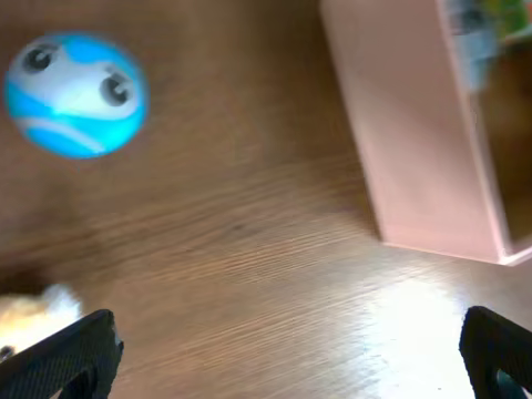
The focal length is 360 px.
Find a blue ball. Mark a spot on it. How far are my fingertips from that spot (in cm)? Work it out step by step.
Where the fingertips would meet: pixel (290, 327), depth ≈ 9.5 cm
Blue ball: pixel (77, 87), depth ≈ 15.3 cm
Forward = object depth - fingertip depth = 15.3 - 9.5 = 5.8 cm
Right of the fingertips ≈ -9.2 cm
Down from the fingertips ≈ -8.2 cm
Straight-line distance = √(forward² + right² + down²) = √(5.8² + (-9.2)² + (-8.2)²) = 13.6 cm
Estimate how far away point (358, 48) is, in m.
0.235
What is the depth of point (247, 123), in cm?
23.8
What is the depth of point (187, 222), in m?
0.225
